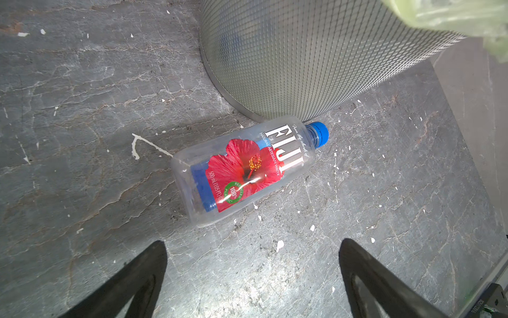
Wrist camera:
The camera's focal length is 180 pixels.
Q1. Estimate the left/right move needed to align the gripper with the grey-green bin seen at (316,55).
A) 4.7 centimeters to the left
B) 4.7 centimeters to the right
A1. B)

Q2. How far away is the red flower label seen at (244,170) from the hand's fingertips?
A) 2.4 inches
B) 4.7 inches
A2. A)

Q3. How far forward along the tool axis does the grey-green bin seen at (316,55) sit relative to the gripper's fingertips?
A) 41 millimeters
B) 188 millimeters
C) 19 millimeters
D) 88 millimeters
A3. D)

